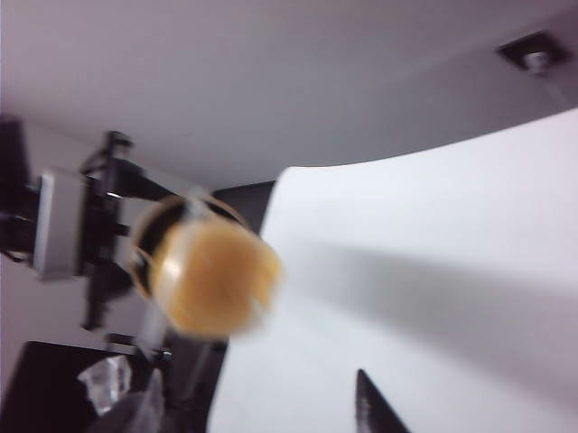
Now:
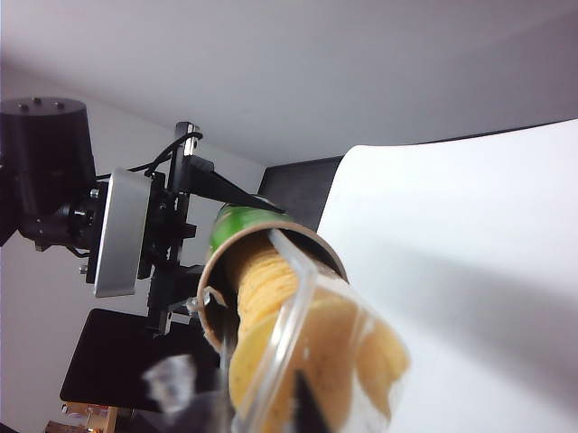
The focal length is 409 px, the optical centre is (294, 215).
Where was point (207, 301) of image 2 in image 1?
moved
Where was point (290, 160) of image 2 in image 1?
[237, 181]
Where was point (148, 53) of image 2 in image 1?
[87, 75]
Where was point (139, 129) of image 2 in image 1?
[78, 152]
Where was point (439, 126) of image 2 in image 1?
[374, 148]
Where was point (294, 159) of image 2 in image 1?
[241, 180]
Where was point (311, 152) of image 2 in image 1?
[257, 174]
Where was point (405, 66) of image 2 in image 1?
[339, 92]
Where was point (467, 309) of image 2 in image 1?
[386, 307]
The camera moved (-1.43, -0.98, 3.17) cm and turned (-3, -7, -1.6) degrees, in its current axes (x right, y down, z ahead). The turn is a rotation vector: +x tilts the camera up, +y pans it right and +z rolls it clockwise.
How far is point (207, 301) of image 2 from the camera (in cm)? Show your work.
Match in image 1: it moved, so can't triangulate
Depth ≈ 20.0 cm
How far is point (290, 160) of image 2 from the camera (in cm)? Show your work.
Match in image 1: (237, 181)
Lens distortion: small
Corrected for the turn = (237, 181) rotated by (3, 7, 1.6) degrees = (288, 159)
Parallax in x = 288 - 290 = -2 px, too small to triangulate
Depth ≈ 299.9 cm
